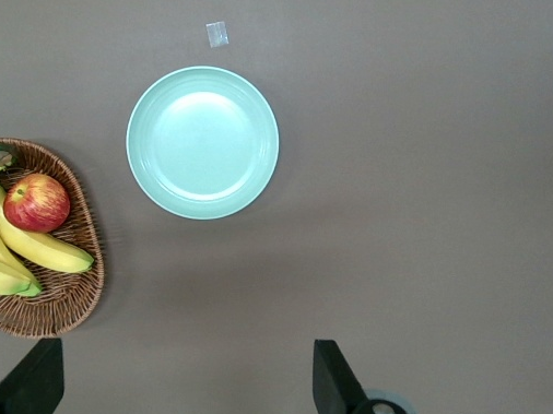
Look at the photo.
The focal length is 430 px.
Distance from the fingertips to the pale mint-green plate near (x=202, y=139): 422 mm.
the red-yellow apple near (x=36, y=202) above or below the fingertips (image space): Above.
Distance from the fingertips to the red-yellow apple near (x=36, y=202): 415 mm.
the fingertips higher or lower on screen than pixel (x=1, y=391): Higher.
